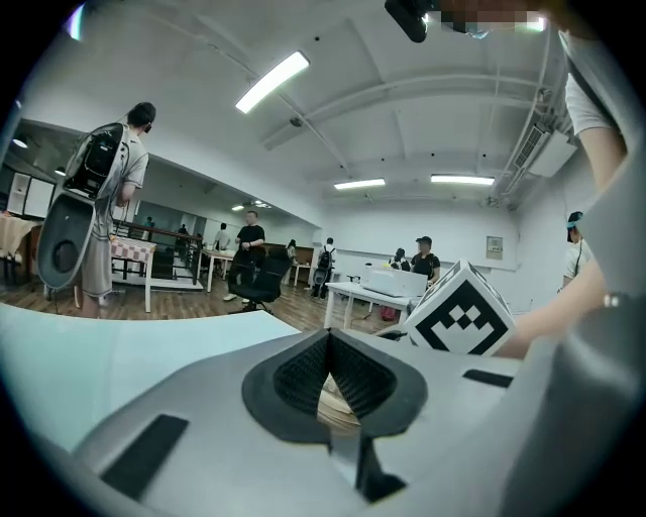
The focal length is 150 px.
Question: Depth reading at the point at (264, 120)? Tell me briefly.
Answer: Close to 7.7 ft.

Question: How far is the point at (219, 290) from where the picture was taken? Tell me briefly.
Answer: Maybe 9.1 ft.

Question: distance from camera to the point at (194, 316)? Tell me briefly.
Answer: Approximately 5.0 ft.

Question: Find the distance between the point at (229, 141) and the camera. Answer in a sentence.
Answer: I'd estimate 7.8 ft.

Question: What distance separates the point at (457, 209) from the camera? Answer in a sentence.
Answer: It's about 10.0 ft away.

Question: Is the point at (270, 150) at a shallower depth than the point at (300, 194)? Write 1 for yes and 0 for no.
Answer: 1

